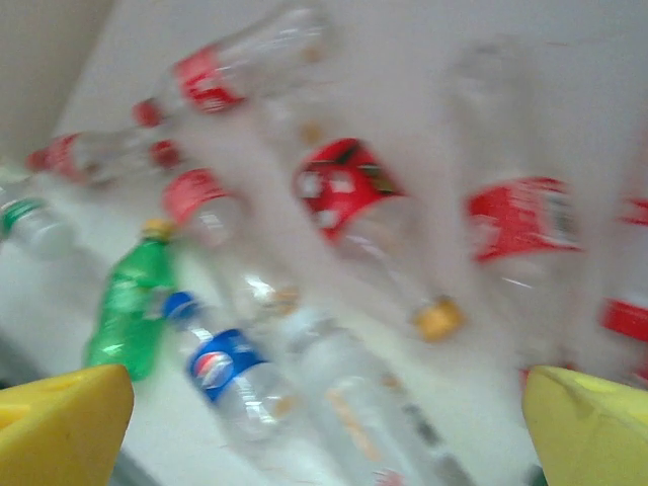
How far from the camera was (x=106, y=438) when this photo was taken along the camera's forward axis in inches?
3.36

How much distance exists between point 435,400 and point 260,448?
0.153m

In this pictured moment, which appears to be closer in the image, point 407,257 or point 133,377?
point 407,257

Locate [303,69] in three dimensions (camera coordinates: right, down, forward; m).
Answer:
(-0.020, -0.183, 0.419)

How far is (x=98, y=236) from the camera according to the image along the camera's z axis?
1.647ft

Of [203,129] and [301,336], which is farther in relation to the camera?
[203,129]

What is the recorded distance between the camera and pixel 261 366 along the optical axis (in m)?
0.309

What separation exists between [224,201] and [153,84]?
0.281 meters

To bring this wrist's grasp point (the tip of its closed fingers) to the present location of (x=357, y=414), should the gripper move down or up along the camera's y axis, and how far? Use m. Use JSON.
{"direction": "down", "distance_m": 0.070}

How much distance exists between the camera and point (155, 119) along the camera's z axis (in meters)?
0.461

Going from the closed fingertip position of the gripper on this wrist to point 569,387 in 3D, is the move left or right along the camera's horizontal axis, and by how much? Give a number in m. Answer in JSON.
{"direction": "right", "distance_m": 0.048}

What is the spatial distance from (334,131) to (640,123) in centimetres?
23.5

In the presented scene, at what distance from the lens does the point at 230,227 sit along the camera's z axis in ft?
1.153

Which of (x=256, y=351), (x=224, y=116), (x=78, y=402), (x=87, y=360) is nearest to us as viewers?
(x=78, y=402)

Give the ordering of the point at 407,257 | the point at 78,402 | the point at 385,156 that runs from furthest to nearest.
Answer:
the point at 385,156, the point at 407,257, the point at 78,402

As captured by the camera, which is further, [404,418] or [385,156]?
[385,156]

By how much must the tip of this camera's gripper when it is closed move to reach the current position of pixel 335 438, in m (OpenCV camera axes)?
(0.007, 0.087, 0.150)

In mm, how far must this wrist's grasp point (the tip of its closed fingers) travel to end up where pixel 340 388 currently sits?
165

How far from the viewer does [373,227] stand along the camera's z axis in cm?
27.3

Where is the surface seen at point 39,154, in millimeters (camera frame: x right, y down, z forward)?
(-379, -119, 529)

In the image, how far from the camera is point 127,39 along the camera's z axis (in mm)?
592

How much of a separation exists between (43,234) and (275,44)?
274 mm

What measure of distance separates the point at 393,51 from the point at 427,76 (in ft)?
0.159

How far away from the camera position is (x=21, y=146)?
2.096ft

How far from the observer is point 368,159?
0.293 meters

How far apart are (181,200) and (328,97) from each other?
0.569ft

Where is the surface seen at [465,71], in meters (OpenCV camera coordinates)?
(0.102, -0.122, 0.281)
